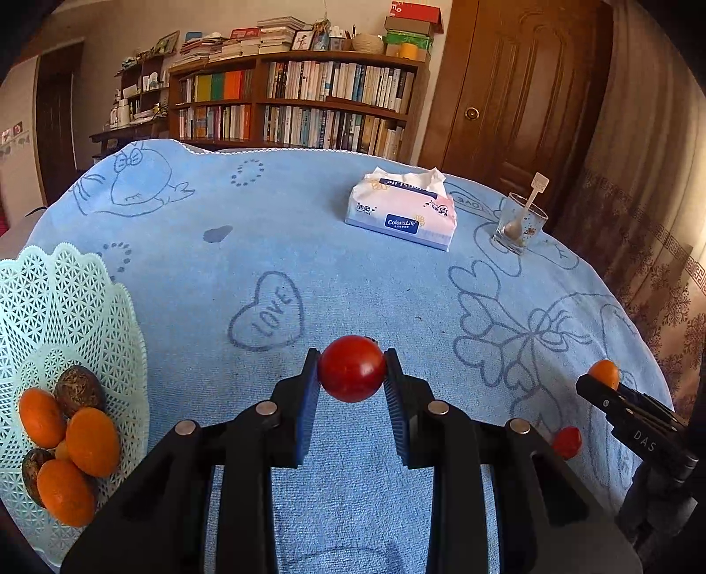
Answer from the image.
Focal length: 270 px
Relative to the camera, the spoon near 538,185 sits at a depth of 34.6 cm.
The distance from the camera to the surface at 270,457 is 6.1 cm.
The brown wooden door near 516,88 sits 84.6 cm from the camera.
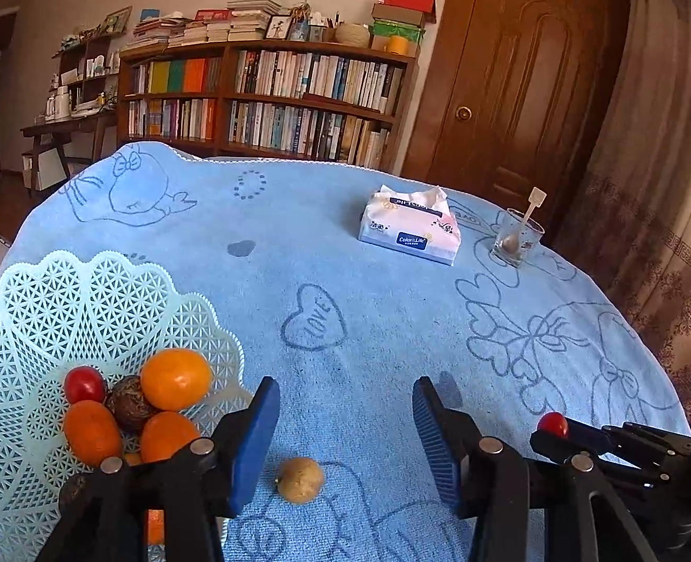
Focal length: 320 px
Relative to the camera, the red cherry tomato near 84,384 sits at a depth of 13.5 cm.
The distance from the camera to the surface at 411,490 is 16.9 cm.
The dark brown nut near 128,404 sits 14.4 cm from the camera.
